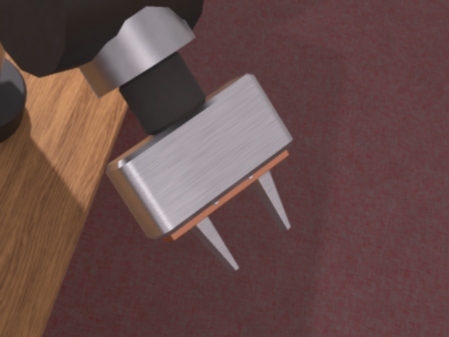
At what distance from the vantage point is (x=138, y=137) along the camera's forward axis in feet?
7.262

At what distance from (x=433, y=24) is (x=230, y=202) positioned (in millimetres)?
976

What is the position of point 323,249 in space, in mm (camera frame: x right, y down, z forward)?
(199, 162, 2132)

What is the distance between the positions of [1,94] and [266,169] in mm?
425

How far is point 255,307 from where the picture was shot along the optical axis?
1977 mm

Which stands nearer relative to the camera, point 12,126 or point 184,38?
point 184,38

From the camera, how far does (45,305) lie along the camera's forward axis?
0.986 meters

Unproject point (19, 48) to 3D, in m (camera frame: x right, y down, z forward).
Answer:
(-0.144, -0.084, 0.748)

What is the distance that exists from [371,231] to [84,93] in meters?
1.124

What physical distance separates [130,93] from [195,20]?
0.241 ft

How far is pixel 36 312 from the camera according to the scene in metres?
0.978

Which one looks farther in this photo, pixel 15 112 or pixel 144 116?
pixel 15 112

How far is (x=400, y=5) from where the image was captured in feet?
9.349

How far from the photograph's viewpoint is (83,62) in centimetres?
73.2

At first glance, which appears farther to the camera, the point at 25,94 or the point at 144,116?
the point at 25,94

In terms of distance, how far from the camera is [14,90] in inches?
44.27

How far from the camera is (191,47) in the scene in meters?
2.474

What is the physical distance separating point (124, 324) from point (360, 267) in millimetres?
522

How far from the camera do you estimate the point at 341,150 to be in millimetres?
2361

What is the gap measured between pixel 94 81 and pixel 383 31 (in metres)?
2.071

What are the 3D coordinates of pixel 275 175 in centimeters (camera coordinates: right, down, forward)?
(10.7, 1.6, 224.5)
